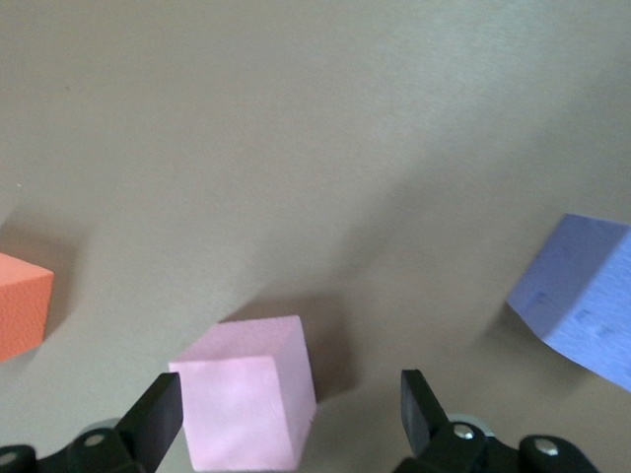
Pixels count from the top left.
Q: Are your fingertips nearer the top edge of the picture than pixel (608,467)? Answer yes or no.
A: yes
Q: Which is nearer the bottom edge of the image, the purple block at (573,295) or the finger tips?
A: the finger tips
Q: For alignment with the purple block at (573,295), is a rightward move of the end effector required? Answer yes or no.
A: yes
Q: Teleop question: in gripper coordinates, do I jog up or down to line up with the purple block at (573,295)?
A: up
